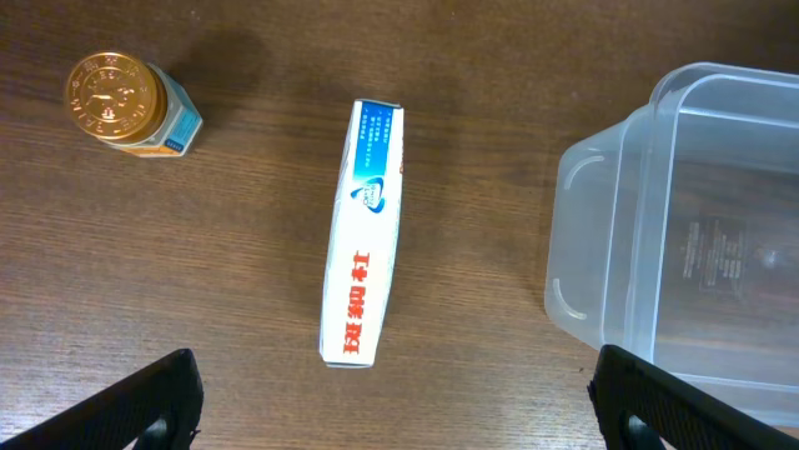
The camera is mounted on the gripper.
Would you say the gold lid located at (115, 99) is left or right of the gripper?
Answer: Left, that's it.
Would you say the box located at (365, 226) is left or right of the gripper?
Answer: Left, that's it.
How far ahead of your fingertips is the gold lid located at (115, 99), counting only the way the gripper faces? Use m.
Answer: 0.109m ahead.
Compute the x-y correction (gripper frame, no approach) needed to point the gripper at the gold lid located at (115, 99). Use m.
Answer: Shift 0.123m left and 0.045m up.
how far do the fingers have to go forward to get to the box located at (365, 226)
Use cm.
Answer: It's 9.7cm.
